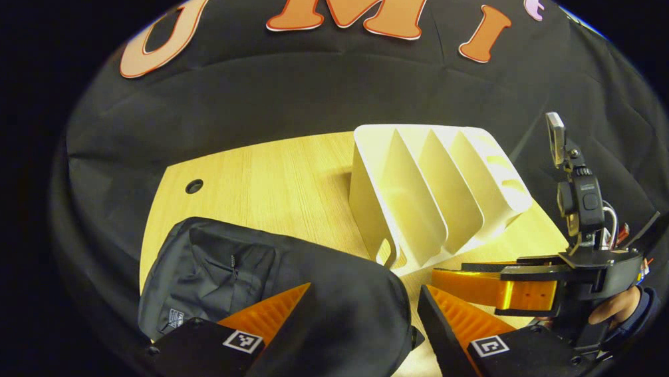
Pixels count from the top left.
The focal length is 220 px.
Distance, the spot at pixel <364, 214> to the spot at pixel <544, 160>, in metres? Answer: 1.184 metres
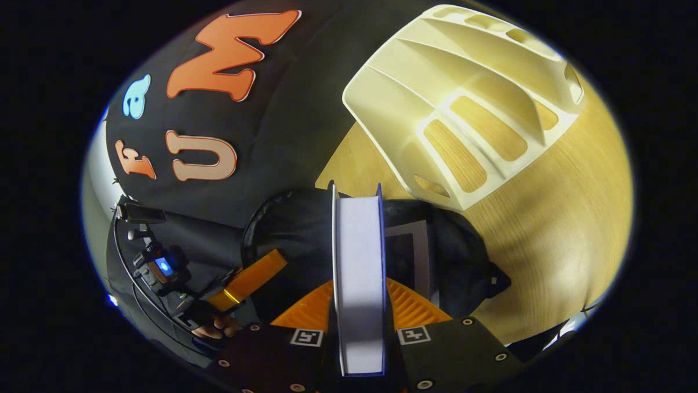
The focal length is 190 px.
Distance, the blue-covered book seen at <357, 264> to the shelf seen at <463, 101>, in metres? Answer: 0.362 metres
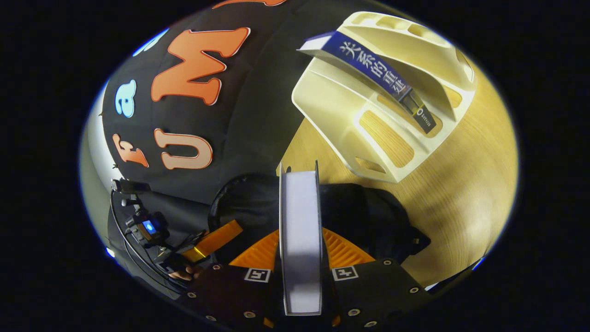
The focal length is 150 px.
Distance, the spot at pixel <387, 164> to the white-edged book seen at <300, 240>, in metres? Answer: 0.244 metres
